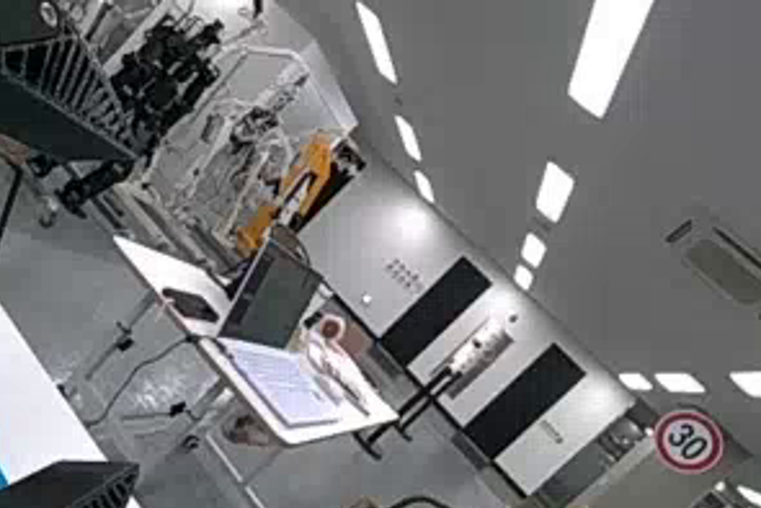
The red-rimmed round sign is roughly 1.5 feet across.
